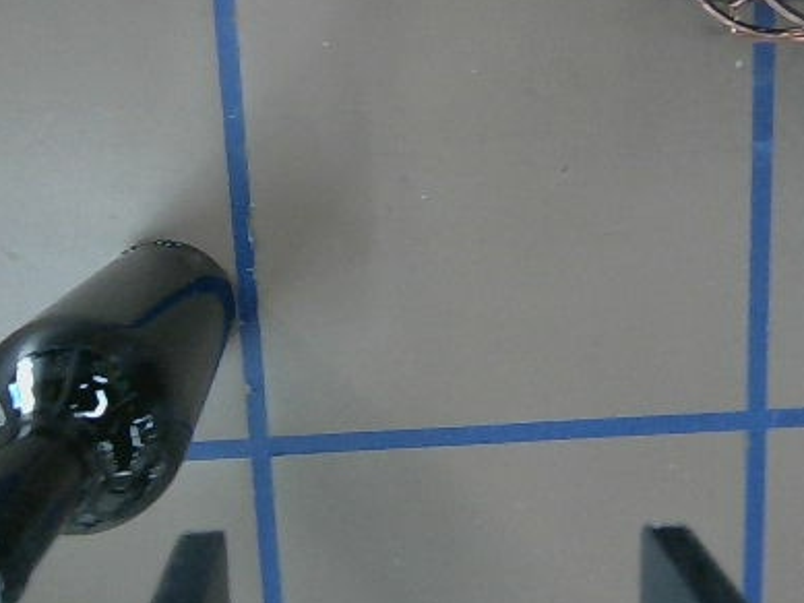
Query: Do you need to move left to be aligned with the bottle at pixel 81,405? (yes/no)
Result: Yes.
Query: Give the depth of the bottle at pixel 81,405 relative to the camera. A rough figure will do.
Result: 11 inches.
